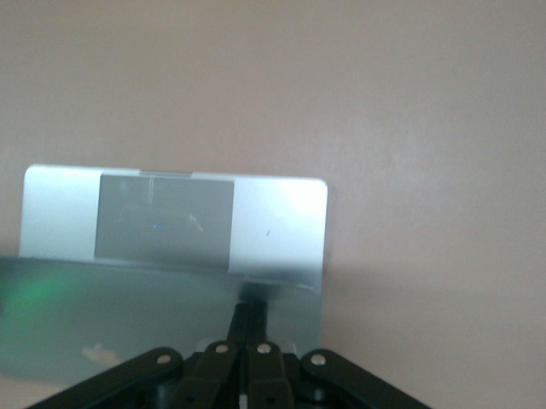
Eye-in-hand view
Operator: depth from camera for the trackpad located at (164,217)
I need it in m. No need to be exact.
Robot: Estimated at 0.31 m.
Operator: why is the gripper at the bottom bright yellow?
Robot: it's not yellow, it's black
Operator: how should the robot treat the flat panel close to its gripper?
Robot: go slowly and avoid pressing or scraping it, since its smooth surface could get scratched.
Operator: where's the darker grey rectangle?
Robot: it's on the silver surface, with a lighter silver area on either side of it.
